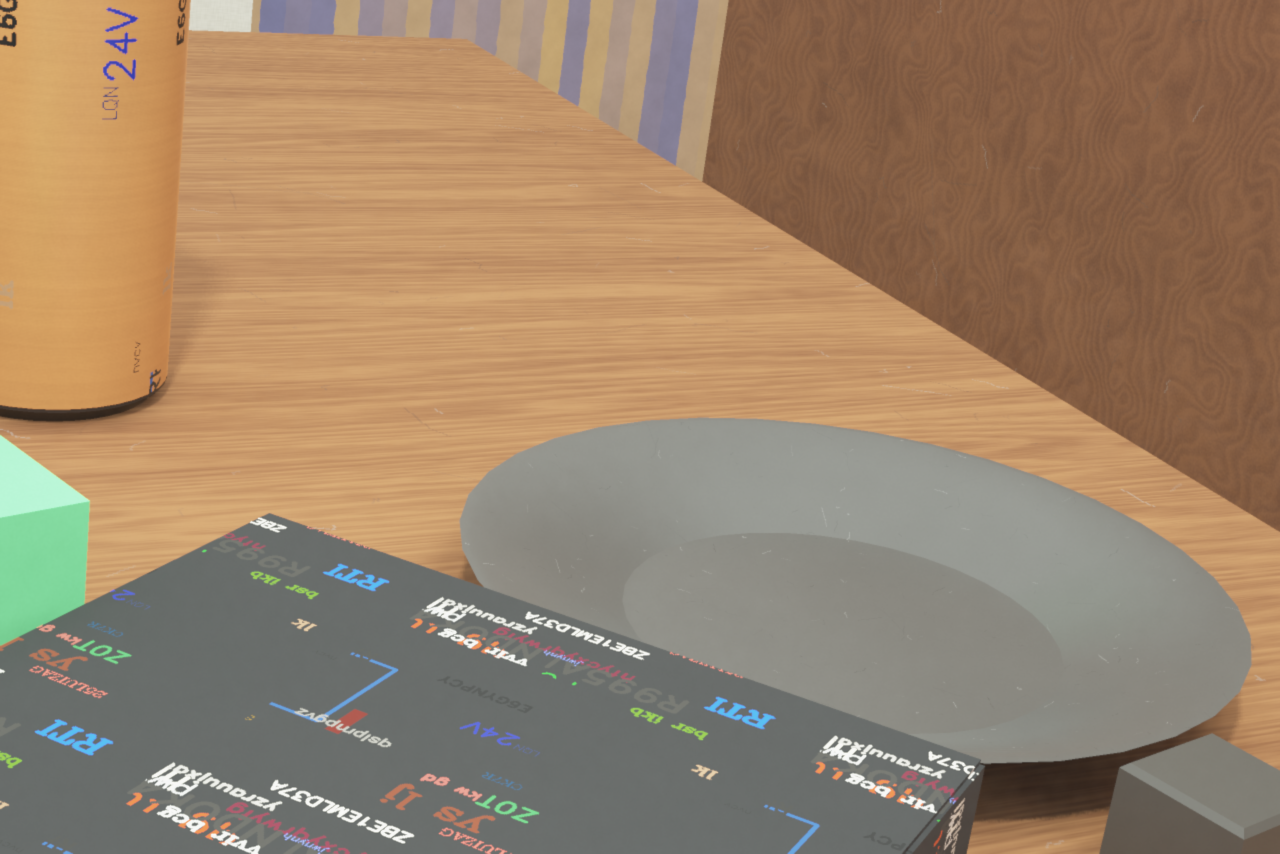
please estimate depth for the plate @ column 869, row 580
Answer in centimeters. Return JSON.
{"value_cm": 56.6}
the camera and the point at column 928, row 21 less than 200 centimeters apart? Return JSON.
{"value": true}
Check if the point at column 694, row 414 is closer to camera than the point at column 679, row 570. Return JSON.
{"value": false}
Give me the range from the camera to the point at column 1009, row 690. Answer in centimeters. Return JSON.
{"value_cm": 51.9}
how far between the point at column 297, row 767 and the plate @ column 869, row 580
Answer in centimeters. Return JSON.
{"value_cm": 21.4}
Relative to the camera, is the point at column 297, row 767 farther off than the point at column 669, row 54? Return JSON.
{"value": false}
